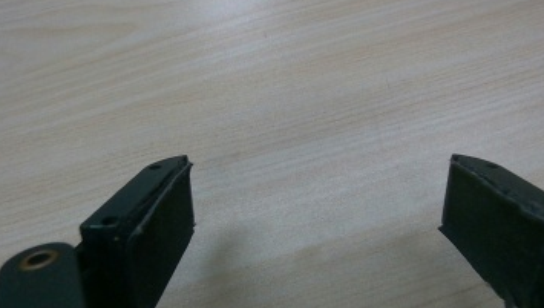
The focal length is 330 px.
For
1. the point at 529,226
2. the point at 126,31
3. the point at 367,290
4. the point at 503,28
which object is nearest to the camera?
the point at 529,226

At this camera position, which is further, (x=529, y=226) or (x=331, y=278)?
(x=331, y=278)

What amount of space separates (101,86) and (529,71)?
7.40 inches

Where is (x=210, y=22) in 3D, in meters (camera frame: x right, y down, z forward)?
(-0.030, -0.066, 0.166)

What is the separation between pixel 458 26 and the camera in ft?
0.49

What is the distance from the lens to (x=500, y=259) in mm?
67

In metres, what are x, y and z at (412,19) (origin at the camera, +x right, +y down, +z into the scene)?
(0.069, -0.066, 0.156)

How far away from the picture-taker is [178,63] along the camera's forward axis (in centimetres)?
15.5

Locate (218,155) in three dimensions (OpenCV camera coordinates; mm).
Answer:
(-20, 1, 129)

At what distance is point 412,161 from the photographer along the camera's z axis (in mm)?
121

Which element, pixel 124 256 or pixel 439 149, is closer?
pixel 124 256

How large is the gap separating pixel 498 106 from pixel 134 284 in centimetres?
14.1

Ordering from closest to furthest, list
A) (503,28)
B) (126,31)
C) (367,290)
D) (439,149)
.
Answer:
1. (367,290)
2. (439,149)
3. (503,28)
4. (126,31)

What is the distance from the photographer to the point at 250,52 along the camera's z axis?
15.4cm

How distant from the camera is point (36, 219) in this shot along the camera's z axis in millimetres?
123

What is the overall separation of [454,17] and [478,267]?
0.13 meters

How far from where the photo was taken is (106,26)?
172 mm

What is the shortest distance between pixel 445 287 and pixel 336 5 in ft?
0.44

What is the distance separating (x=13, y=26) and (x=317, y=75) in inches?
6.36

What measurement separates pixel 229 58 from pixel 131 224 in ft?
0.35

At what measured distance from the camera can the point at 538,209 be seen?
58 mm

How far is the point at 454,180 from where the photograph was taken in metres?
0.08

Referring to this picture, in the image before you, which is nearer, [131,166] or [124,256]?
[124,256]
